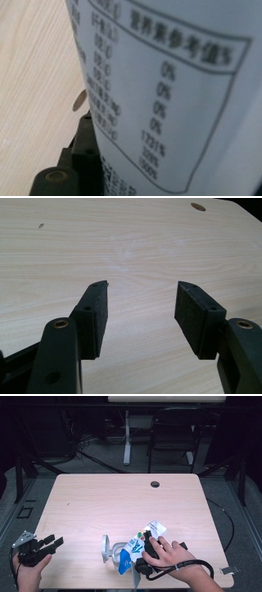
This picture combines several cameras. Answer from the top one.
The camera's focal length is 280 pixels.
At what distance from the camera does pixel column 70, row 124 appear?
51.5 cm
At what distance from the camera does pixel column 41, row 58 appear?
30.7 cm
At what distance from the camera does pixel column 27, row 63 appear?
28.5 cm
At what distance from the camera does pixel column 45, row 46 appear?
30.3 cm
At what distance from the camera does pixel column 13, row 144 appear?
34.9 cm
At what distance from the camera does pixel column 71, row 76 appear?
40.8 cm
